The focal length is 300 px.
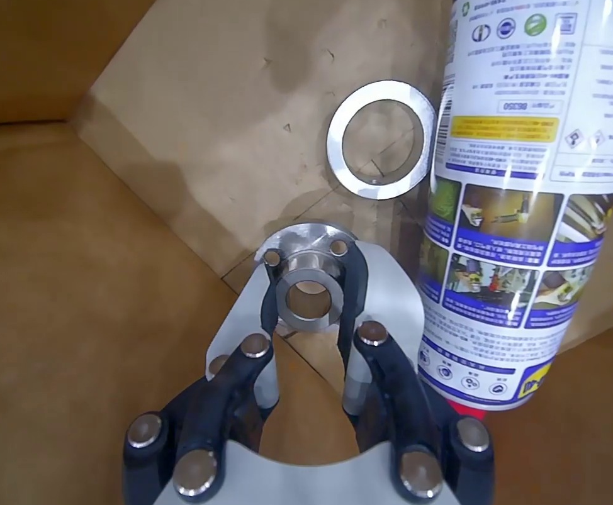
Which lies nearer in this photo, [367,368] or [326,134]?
[367,368]

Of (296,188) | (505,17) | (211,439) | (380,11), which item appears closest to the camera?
(211,439)

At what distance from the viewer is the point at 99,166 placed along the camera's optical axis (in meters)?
0.165

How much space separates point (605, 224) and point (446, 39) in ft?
0.328

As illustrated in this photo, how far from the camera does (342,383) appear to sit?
0.717 ft

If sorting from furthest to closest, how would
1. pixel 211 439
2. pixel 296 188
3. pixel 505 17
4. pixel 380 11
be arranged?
pixel 296 188
pixel 380 11
pixel 505 17
pixel 211 439

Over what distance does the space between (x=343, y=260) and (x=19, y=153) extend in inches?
5.85

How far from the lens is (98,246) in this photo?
13.9 centimetres

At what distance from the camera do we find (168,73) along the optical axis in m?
0.145

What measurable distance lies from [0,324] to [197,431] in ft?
0.266

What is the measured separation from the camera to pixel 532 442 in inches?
6.19

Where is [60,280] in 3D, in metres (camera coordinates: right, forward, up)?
(-0.095, 0.117, -0.012)

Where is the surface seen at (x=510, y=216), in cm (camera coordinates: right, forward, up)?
(7.2, 10.3, 1.2)

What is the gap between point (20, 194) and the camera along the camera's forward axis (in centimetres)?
12.2

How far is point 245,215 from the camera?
17.3cm

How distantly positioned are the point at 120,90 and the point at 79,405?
142mm

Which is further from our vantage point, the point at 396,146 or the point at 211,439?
the point at 396,146

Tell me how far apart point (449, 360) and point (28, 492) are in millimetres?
151

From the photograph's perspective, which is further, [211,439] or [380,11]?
[380,11]

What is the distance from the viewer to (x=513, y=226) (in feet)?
0.338

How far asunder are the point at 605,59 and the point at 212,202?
0.172m

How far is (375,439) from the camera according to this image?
0.071 meters

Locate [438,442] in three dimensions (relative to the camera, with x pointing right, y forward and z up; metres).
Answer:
(0.028, 0.062, -0.041)
